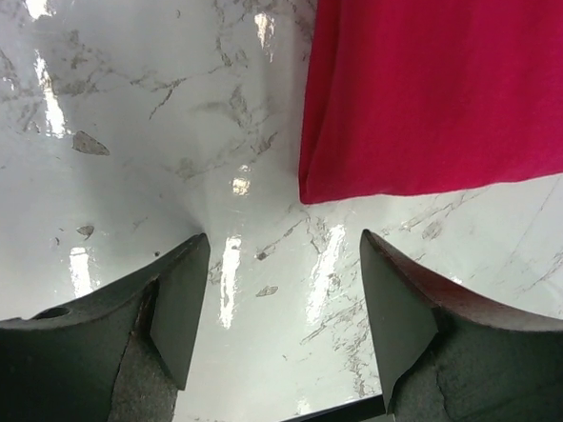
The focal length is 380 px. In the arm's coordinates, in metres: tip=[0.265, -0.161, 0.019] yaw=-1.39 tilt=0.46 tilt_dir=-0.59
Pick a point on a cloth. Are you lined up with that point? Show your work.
Cloth: pixel (447, 81)
Going straight down, the gripper lands at: (272, 225)
Error right in the picture ≈ 0.053 m
Error up in the picture ≈ 0.062 m
Picture right, in the arm's axes = (cos(yaw), sin(yaw)) = (cos(-1.39), sin(-1.39)) = (0.180, -0.984)
Picture up, in the arm's axes = (-sin(yaw), cos(yaw)) = (0.984, 0.180)
Move = error right × picture right + error up × picture up = 0.053 × (0.180, -0.984) + 0.062 × (0.984, 0.180) = (0.071, -0.041) m
Target = tip + move = (0.265, -0.161) + (0.071, -0.041) = (0.336, -0.202) m
Length of the move = √(0.071² + (-0.041)²) = 0.082 m
Lined up (within 0.02 m)? 0.082 ≥ 0.02, so no
